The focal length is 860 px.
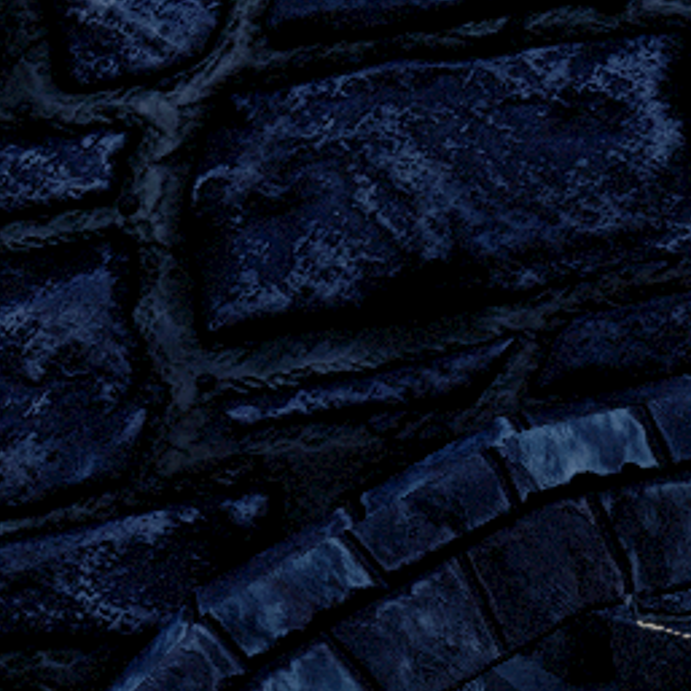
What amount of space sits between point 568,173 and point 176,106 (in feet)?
2.20

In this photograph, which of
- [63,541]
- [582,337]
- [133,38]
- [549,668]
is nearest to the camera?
[63,541]

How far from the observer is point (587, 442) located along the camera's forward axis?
4.29 feet

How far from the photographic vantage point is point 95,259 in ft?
4.77

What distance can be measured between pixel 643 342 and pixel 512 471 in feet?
1.11

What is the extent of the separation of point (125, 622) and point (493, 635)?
22.8 inches

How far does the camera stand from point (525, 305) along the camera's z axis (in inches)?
57.3

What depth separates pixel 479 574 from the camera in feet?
4.13

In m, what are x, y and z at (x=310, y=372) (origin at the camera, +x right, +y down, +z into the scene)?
(-0.06, 0.05, 1.42)

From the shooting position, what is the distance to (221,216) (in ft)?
4.84

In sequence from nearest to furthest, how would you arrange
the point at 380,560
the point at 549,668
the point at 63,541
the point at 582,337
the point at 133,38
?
the point at 380,560
the point at 63,541
the point at 582,337
the point at 133,38
the point at 549,668

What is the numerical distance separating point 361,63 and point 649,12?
0.49 m

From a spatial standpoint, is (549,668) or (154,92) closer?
(154,92)

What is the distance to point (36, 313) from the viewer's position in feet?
4.70

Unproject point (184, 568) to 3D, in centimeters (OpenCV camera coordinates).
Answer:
(-26, 36, 134)

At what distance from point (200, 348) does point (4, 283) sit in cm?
35

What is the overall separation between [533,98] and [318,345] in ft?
1.82

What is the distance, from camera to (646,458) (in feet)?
4.28

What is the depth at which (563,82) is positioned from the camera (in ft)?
5.07

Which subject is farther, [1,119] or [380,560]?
[1,119]

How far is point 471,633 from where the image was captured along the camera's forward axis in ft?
4.06

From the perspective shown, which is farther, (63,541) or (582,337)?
(582,337)

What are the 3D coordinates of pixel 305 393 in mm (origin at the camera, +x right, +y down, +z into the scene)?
(-68, 87, 1412)
